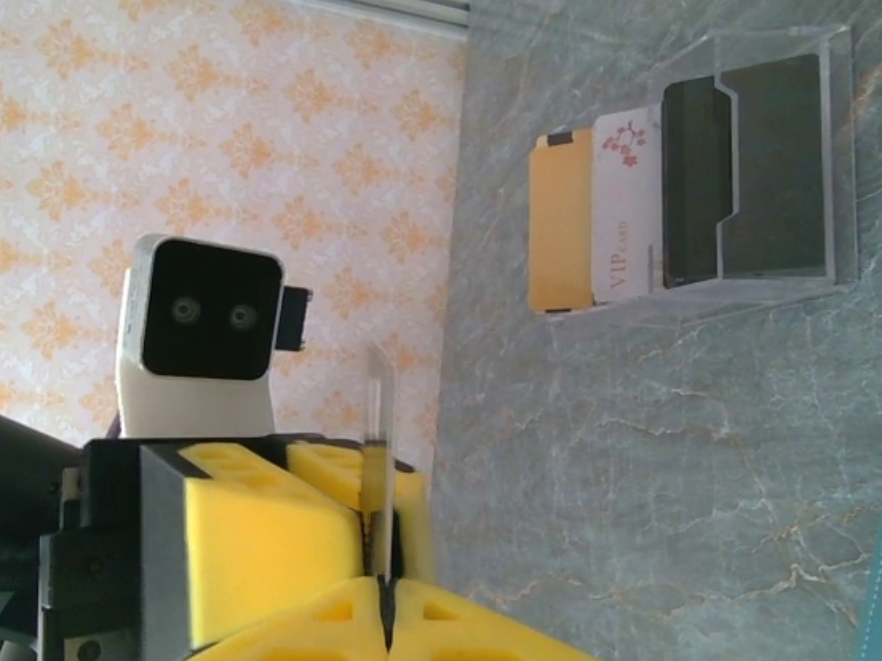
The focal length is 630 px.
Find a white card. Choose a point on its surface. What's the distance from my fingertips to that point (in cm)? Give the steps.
Where the fingertips would meet: at (395, 611), depth ~ 9.3 cm
White card: at (627, 138), depth ~ 28.8 cm
Ahead = object depth - fingertip depth = 28.8 - 9.3 = 19.5 cm
Right of the fingertips ~ 10.8 cm
Down from the fingertips ~ -14.6 cm
Distance = sqrt(ahead**2 + right**2 + down**2) = sqrt(19.5**2 + 10.8**2 + (-14.6)**2) = 26.6 cm
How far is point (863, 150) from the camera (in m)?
0.230
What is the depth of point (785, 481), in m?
0.253
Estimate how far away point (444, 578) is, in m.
0.621
